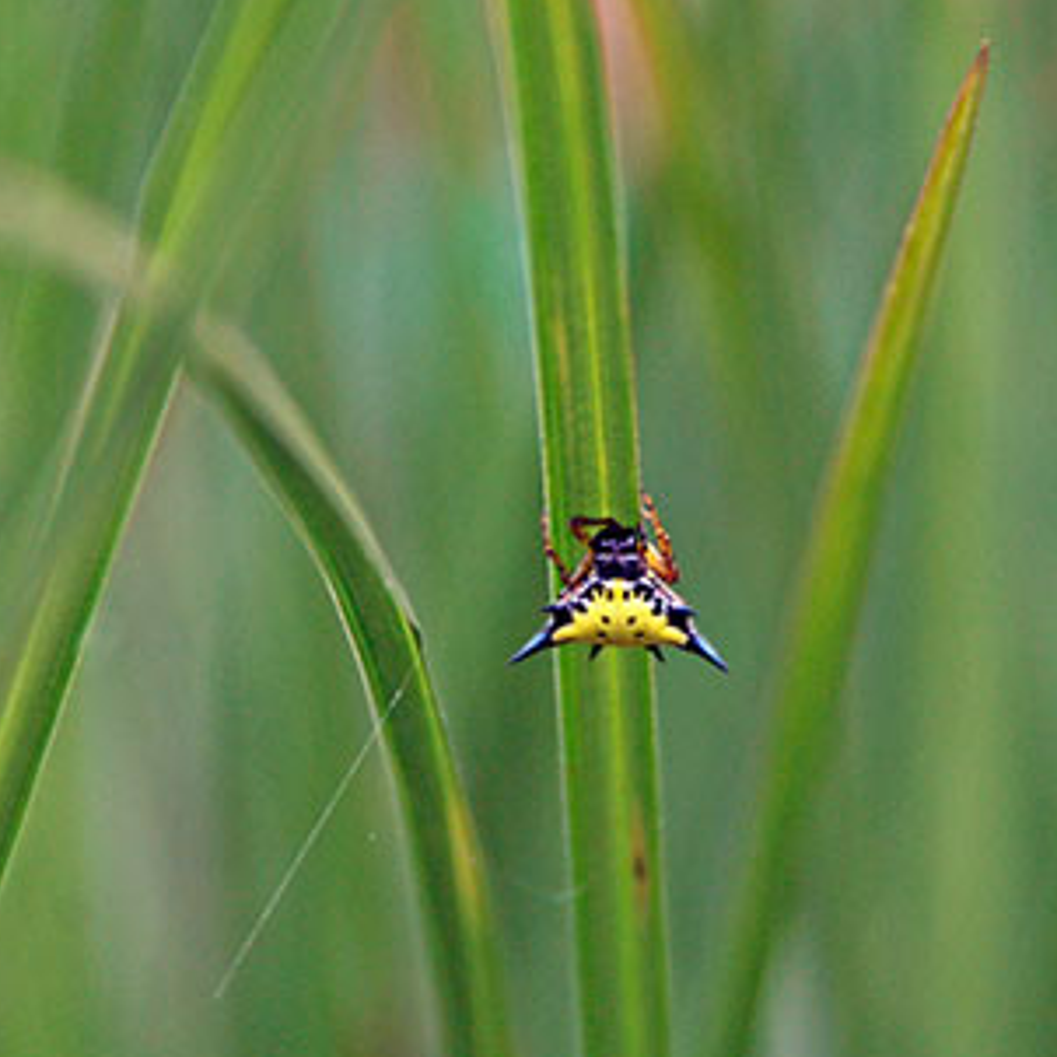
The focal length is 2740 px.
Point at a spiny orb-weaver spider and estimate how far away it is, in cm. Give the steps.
Location: (621, 593)
Edges: (558, 575), (719, 652)
Size in the image = sqrt((719 - 558)**2 + (652 - 575)**2) = 178 px
Real size ~ 1.0 cm
Depth = focal length * real size / size in the image = 2740 * 1.0 / 178 = 15.4 cm
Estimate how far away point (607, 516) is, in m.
0.15
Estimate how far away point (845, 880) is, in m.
0.20
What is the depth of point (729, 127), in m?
0.19
